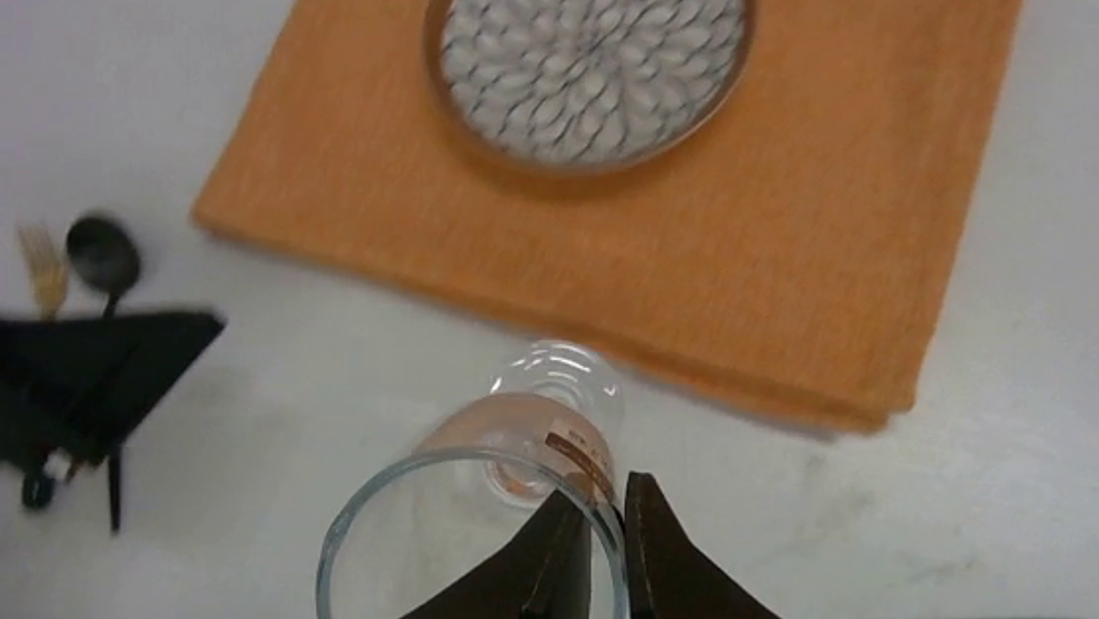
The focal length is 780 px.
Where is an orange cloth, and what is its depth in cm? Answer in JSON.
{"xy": [765, 265], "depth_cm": 44.5}
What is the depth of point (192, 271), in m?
0.507
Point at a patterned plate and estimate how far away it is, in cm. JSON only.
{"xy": [590, 42], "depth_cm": 48.8}
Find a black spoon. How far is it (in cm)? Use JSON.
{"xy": [103, 254], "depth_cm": 49.6}
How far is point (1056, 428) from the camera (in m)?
0.421
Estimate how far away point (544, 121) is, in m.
0.480
